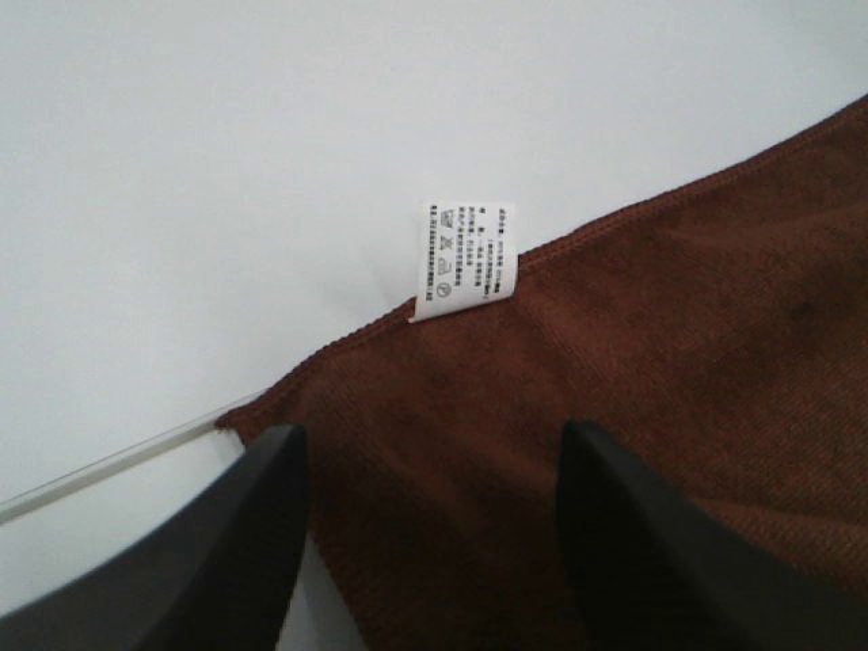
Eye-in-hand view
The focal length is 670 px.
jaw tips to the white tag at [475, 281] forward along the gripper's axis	87 mm
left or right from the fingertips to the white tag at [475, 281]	right
